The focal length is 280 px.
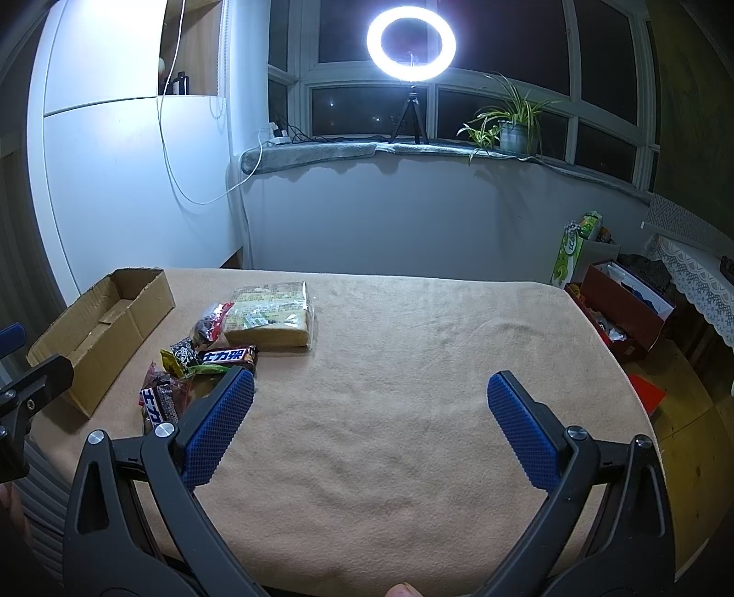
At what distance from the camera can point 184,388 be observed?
228 mm

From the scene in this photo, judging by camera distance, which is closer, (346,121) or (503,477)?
(503,477)

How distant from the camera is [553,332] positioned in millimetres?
328

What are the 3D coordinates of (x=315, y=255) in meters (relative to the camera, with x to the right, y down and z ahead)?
(-0.172, -0.116, 0.906)

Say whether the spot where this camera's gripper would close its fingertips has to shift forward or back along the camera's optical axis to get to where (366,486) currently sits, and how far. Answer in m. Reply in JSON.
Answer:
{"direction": "forward", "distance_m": 0.052}

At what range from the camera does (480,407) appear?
243mm

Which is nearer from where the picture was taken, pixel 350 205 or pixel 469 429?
pixel 469 429

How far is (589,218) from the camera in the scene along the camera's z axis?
0.695 meters

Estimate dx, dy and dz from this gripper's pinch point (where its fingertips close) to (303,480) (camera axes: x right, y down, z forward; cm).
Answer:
(-5.3, 11.4, 5.4)

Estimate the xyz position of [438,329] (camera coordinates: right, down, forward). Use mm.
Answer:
(88, 49, 348)

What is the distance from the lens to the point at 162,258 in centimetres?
53.0

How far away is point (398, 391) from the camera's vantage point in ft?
0.873

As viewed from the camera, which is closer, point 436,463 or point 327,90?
point 436,463

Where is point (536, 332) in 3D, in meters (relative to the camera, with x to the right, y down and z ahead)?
(0.229, 0.056, 0.333)

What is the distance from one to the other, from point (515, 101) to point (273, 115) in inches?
37.83

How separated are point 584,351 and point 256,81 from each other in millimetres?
1211

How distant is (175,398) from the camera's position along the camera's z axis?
214mm

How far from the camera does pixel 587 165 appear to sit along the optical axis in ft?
4.068

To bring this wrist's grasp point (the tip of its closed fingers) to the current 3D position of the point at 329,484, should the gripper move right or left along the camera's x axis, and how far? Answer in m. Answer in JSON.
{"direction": "left", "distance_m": 0.032}

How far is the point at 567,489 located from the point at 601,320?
2.749 feet

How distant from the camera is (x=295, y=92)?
1216 millimetres

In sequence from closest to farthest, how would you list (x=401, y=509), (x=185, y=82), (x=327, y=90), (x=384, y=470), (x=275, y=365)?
1. (x=401, y=509)
2. (x=384, y=470)
3. (x=275, y=365)
4. (x=185, y=82)
5. (x=327, y=90)

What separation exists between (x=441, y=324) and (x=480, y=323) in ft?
0.180

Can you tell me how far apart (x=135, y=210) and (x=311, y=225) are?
53.4 cm

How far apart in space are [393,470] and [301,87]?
5.441 feet

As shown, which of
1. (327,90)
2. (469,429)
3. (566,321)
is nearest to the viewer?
(469,429)

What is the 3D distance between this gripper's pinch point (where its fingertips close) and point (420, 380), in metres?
0.169
